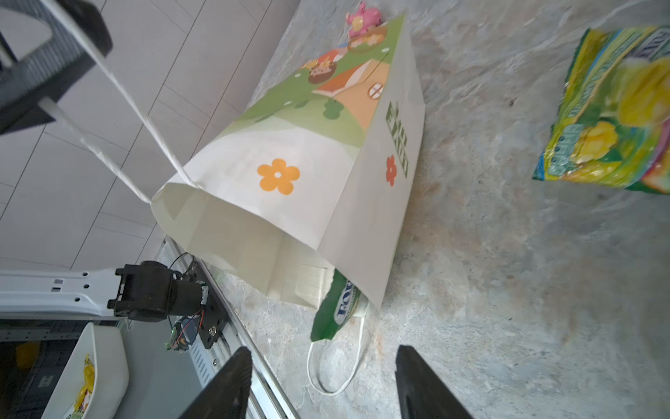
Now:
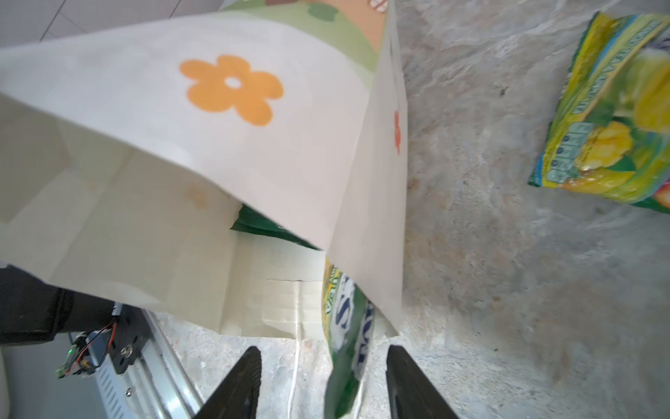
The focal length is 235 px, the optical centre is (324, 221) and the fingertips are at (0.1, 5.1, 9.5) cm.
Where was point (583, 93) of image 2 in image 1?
[576, 99]
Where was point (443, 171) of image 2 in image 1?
[460, 174]
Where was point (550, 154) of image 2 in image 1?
[550, 152]
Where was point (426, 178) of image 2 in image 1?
[447, 181]
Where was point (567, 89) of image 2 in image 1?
[565, 96]
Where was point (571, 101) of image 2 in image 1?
[567, 106]
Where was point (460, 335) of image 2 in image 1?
[478, 308]
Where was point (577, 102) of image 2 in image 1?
[572, 107]
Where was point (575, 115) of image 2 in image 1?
[569, 118]
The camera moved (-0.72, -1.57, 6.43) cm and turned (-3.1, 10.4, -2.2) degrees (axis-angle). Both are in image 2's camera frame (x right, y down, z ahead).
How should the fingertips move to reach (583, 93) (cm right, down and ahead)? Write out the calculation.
Match in image 1: (576, 99)
Lens distortion: small
With the camera's turn undone = (576, 99) rotated by (3.1, -10.4, 2.2) degrees = (507, 111)
Parallax in x = 507 - 583 = -76 px
Pixels from centre = 507 - 324 = 183 px
Depth = (focal length * move right - pixels from centre * move ahead) / parallax = (235 * (-0.72) - 183 * 6.43) / (-76) = (-169.2 - 1176.69) / (-76) = -1345.89 / (-76) = 17.7 cm
Right of the camera ~ 19.5 cm
Down from the camera ~ -9.0 cm
From the fingertips = (right, down, depth) - fingertips = (19.5, -9.0, 17.7) - (0.1, 5.1, 9.5) = (19.4, -14.1, 8.2) cm
Between the fingers? no
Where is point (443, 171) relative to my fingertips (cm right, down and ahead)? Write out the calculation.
Match in image 1: (460, 174)
Lens distortion: small
With the camera's turn undone = (460, 174) rotated by (3.1, -10.4, 2.2) degrees = (411, 169)
Parallax in x = 411 - 443 = -32 px
Pixels from centre = 411 - 324 = 87 px
Depth = (focal length * move right - pixels from centre * move ahead) / parallax = (235 * (-0.72) - 87 * 6.43) / (-32) = (-169.2 - 559.41) / (-32) = -728.61 / (-32) = 22.8 cm
Right of the camera ~ 11.5 cm
Down from the camera ~ -4.5 cm
From the fingertips = (right, down, depth) - fingertips = (11.5, -4.5, 22.8) - (0.1, 5.1, 9.5) = (11.4, -9.6, 13.3) cm
Between the fingers? no
